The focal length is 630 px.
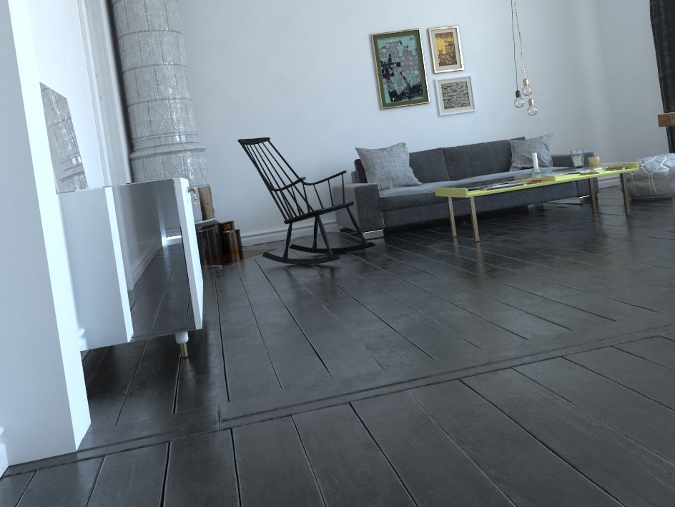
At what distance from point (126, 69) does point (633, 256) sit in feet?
14.7

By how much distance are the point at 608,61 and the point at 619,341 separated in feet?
19.6

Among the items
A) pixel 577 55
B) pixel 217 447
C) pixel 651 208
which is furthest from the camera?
pixel 577 55

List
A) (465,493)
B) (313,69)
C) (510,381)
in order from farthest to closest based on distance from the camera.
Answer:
(313,69), (510,381), (465,493)

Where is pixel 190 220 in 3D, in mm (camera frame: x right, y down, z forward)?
(-708, -157, 3025)

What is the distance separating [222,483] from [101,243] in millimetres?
1261

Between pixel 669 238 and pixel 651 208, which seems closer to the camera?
pixel 669 238

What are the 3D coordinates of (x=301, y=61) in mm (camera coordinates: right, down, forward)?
(-379, -2009, 6425)

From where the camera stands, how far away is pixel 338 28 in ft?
21.2

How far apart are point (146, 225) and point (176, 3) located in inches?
159

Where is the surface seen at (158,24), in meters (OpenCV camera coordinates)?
(-1.63, -2.07, 5.52)

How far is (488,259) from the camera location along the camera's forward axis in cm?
384

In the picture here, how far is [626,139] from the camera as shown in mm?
7059

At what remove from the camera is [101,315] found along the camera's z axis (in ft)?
8.12

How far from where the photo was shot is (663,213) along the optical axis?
15.3 ft

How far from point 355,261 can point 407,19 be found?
3.38 m

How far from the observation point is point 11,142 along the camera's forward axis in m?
1.69

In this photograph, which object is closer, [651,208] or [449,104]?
[651,208]

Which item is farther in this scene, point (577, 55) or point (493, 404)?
point (577, 55)

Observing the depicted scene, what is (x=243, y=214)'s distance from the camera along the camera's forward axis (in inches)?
255

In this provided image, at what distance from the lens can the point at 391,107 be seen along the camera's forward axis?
6.65 meters

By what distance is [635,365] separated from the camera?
1.88 meters

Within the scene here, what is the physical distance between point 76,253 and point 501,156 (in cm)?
502
